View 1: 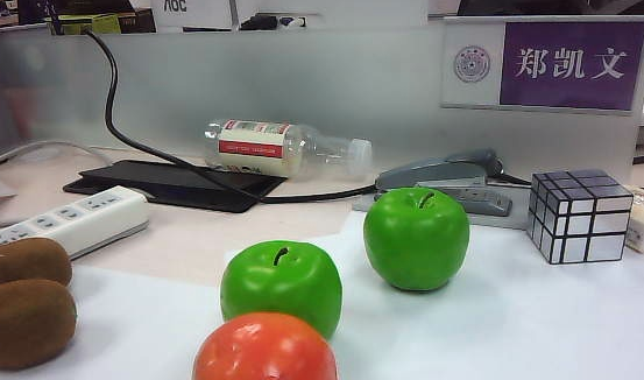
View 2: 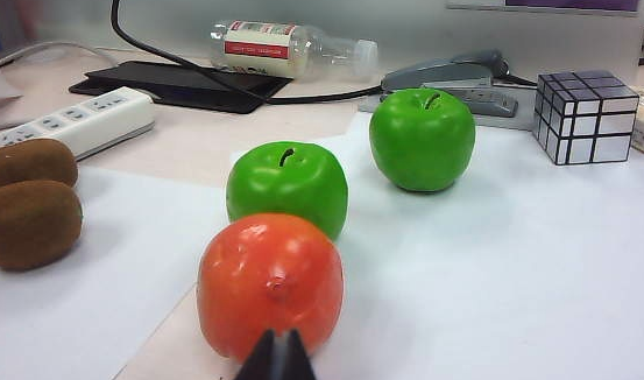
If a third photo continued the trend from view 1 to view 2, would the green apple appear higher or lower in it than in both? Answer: higher
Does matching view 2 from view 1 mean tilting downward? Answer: yes
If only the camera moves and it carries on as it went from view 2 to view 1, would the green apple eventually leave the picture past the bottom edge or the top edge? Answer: the bottom edge
